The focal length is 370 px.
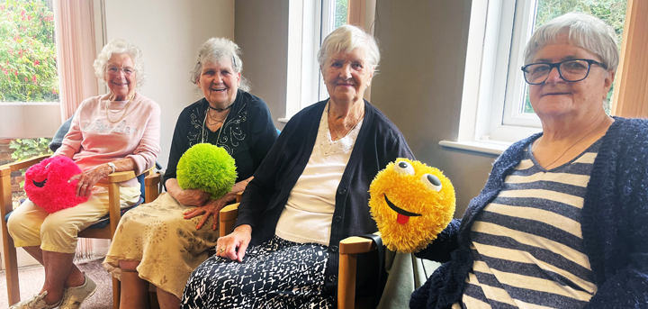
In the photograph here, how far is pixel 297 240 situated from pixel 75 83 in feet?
6.84

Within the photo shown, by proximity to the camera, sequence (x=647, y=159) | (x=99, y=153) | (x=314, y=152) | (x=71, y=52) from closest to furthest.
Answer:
(x=647, y=159) → (x=314, y=152) → (x=99, y=153) → (x=71, y=52)

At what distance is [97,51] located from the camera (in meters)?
2.48

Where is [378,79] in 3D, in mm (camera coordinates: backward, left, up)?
(-1745, -259, 355)

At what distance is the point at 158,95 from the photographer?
9.16ft

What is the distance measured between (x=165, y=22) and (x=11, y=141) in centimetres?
129

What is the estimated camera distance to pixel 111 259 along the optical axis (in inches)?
61.1

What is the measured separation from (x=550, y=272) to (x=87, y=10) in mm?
2885

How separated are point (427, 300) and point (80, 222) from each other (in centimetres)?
164

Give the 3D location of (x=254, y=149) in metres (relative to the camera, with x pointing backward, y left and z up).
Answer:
(-1.77, 0.34, 0.02)

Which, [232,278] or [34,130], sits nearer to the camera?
[232,278]

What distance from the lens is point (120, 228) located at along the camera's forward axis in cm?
155

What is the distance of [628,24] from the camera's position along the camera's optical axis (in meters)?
1.00

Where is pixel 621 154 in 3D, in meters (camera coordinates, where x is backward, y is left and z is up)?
(-0.75, -0.60, 0.00)

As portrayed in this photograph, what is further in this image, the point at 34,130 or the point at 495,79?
the point at 34,130

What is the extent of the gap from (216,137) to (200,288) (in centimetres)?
82

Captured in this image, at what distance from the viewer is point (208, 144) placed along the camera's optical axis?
60.8 inches

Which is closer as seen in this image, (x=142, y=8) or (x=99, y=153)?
(x=99, y=153)

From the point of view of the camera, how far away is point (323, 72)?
56.6 inches

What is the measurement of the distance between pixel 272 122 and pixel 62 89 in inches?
63.1

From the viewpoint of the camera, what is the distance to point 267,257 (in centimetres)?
123

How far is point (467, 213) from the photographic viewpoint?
99cm

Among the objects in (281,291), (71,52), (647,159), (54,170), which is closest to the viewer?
(647,159)
